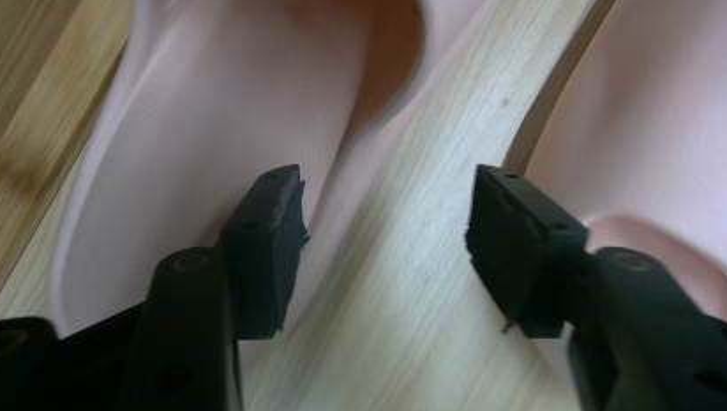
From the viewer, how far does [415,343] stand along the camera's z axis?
16.4 cm

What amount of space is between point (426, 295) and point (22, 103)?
0.567 ft

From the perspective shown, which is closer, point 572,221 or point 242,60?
point 572,221

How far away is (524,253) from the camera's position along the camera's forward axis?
0.081 metres

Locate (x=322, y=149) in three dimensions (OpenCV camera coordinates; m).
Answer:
(-0.017, -0.023, 0.157)

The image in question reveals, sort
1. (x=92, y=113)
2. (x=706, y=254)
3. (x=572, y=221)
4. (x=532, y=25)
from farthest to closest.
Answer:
(x=532, y=25)
(x=92, y=113)
(x=706, y=254)
(x=572, y=221)

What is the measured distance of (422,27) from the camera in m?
0.158

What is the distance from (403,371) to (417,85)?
12.1cm

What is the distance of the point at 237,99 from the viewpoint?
0.153m

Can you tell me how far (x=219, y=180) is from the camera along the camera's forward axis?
0.153 meters

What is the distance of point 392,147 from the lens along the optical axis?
16.0 centimetres

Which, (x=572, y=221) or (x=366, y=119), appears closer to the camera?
(x=572, y=221)

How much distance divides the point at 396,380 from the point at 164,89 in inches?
6.00

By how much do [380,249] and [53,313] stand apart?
0.425 feet

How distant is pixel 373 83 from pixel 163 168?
91 millimetres

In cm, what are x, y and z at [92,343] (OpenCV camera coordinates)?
(-4.7, 2.4, 6.6)

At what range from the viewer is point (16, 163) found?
5.54 inches

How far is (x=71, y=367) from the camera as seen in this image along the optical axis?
0.063 m

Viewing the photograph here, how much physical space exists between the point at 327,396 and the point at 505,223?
11.5 cm

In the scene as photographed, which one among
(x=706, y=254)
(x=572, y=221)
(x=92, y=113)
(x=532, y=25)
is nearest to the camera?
(x=572, y=221)

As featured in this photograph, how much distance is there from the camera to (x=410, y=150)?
6.34 inches

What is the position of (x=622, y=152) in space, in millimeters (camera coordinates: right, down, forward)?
(85, -17, 125)

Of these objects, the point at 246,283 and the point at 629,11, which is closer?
the point at 246,283
